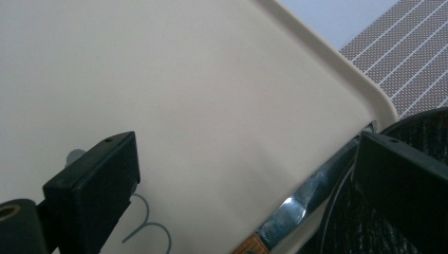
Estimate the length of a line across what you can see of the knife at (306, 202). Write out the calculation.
True size: about 1.5 cm
Endpoints: (295, 191), (313, 210)
Apparent size = sqrt((313 - 295)^2 + (210 - 191)^2) = 26 px
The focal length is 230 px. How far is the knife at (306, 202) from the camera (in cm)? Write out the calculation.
Depth = focal length * true size / apparent size = 230 * 1.5 / 26 = 13.3 cm
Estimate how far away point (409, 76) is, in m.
0.17
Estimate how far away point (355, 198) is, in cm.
12.1
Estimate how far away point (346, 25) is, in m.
0.18
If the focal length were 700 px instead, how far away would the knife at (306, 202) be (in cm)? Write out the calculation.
Depth = focal length * true size / apparent size = 700 * 1.5 / 26 = 40.4 cm
